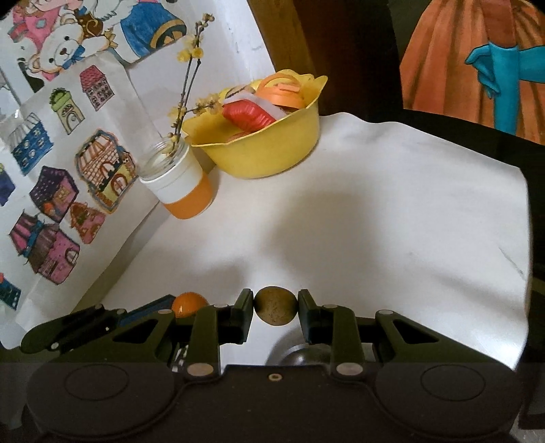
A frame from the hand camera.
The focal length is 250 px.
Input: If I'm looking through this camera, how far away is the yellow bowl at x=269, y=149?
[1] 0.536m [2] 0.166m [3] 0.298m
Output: 3
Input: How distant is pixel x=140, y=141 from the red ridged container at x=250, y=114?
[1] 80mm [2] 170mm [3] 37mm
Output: 2
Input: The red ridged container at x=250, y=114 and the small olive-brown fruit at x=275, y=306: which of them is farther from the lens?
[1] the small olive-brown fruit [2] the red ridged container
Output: 2
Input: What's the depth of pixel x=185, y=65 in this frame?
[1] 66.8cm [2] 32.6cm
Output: 2
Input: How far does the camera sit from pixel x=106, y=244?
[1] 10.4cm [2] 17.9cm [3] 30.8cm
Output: 3
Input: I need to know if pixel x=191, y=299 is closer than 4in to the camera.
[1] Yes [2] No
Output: 2
